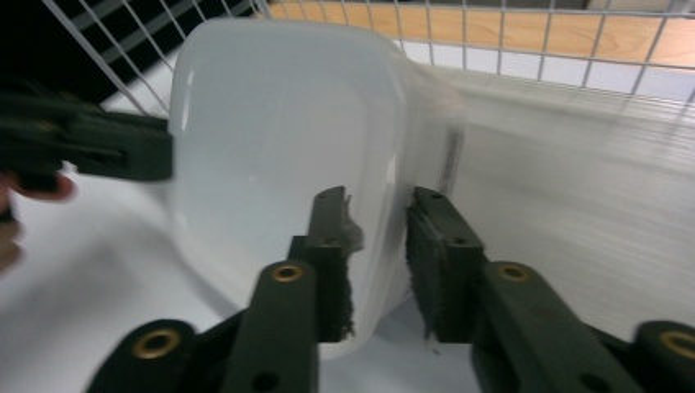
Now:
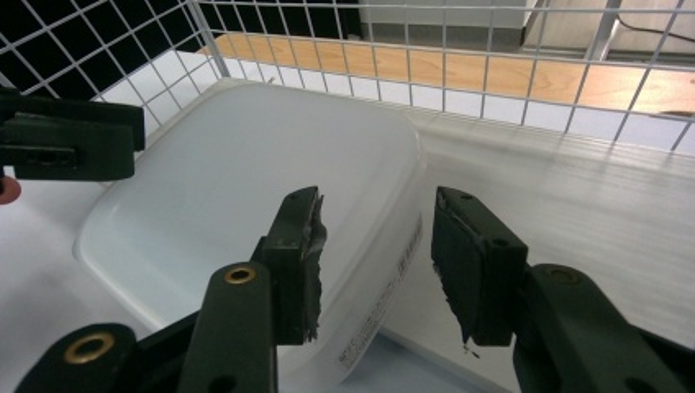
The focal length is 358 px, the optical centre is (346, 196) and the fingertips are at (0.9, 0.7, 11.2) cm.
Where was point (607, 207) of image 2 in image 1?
[673, 171]
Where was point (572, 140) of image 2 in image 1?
[639, 101]
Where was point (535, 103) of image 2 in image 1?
[599, 63]
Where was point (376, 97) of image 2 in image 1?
[427, 60]
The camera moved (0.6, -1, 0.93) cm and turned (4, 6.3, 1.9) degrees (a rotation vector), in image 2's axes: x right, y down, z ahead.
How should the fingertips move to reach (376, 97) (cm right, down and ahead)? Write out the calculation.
Match in image 1: (427, 60)
Lens distortion: small
Without the rotation = (427, 60) rotated by (-4, -6.3, -1.9) degrees = (381, 88)
Disparity in y = 88 - 97 = -9 px, too small to triangulate
Estimated depth ≈ 30.2 cm
Right of the camera = (x - centre x) × depth / focal length = (376 - 346) × 30.2 / 358 = 2.5 cm
Down from the camera = (y - centre y) × depth / focal length = (97 - 196) × 30.2 / 358 = -8.4 cm
From the fingertips = (right, down, depth) - fingertips = (2.5, -8.4, 30.2) - (0.9, 0.7, 11.2) = (1.6, -9.1, 19.0) cm
Between the fingers? no
